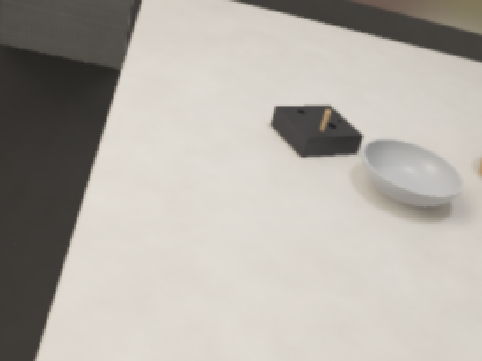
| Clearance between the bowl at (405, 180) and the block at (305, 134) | 2.1 centimetres |
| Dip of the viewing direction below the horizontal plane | 31 degrees |
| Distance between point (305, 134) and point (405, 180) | 15.2 centimetres |
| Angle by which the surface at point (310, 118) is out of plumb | 89 degrees |
